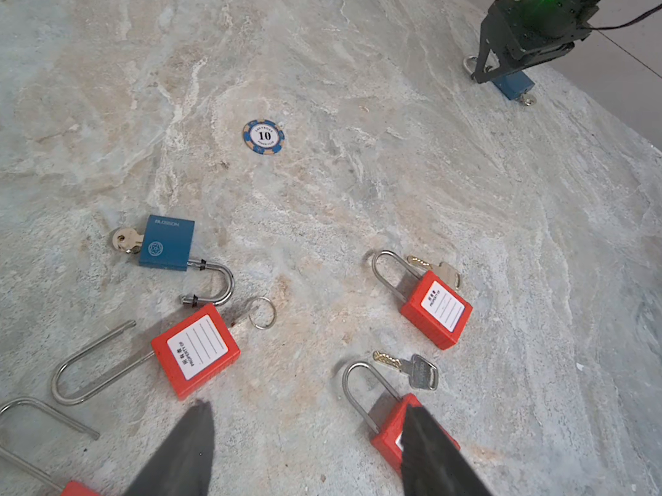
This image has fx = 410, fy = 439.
[request] With pixel rows counted downward from the top edge, which has the smaller row number, the blue poker chip at (263, 136) or the red plastic padlock at (194, 350)?
[reply] the blue poker chip
[request] Would the lens need a shorter focus distance for the blue poker chip at (263, 136) than for the red plastic padlock at (194, 350)?
[reply] no
[request] Starting from the middle of the photo, should the arm slide left or right to touch the red plastic padlock at (194, 350)?
[reply] left
[request] Which of the blue poker chip at (263, 136) or the red plastic padlock at (194, 350) sits with a smaller gap to the image's lower border?
[reply] the red plastic padlock
